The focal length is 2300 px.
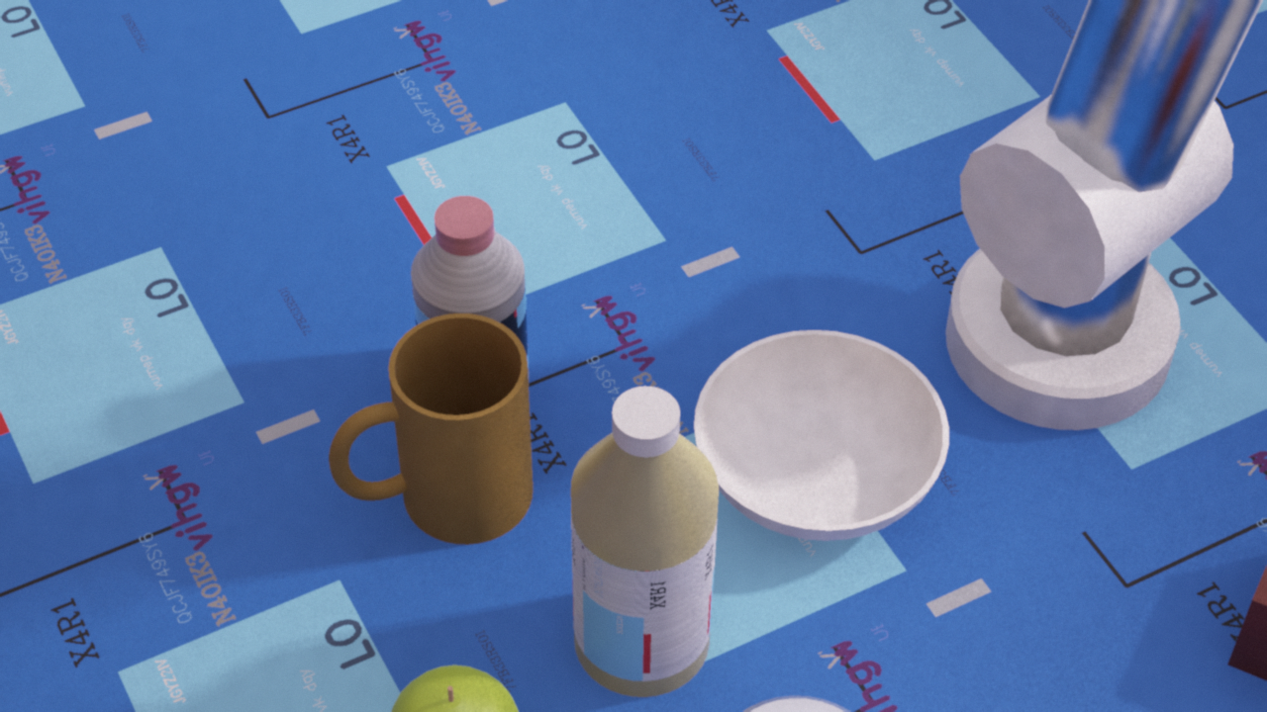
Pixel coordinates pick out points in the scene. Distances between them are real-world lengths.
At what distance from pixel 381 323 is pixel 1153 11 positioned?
47.6cm

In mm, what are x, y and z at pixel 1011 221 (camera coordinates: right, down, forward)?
(192, -69, 1170)

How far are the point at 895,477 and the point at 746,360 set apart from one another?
0.10 meters

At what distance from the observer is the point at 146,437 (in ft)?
4.07

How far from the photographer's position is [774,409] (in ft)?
4.08

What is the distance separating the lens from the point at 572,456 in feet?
4.05

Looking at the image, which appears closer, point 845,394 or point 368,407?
point 368,407

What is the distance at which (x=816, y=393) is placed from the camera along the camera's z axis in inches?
49.15

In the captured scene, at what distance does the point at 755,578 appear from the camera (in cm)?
118.4

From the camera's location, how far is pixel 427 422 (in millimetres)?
1123

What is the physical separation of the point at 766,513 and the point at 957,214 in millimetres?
280

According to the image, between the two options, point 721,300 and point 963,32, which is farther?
point 963,32

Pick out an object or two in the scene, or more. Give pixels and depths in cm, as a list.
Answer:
- bowl [822, 434]: 124.0 cm

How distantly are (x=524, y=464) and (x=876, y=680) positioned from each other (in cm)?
20.9

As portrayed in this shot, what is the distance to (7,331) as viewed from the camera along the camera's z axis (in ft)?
4.22

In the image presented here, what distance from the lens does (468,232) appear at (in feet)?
3.80

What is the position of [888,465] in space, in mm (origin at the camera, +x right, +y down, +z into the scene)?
(136, 58, 1225)

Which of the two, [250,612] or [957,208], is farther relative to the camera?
[957,208]
